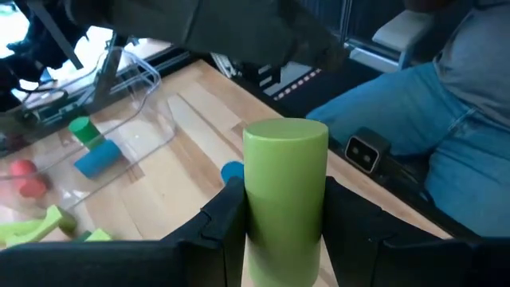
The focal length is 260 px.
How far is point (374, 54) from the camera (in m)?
1.923
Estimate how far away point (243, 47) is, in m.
0.088
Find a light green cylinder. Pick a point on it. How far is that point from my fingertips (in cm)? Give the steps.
Where the fingertips would meet: at (281, 191), depth ≈ 11.0 cm
Light green cylinder: at (285, 142), depth ≈ 7.8 cm
Ahead = object depth - fingertip depth = 7.8 - 11.0 = -3.2 cm
Right of the fingertips ≈ -0.2 cm
Down from the fingertips ≈ -2.0 cm
Distance = sqrt(ahead^2 + right^2 + down^2) = sqrt((-3.2)^2 + (-0.2)^2 + (-2.0)^2) = 3.8 cm
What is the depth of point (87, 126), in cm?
37.8
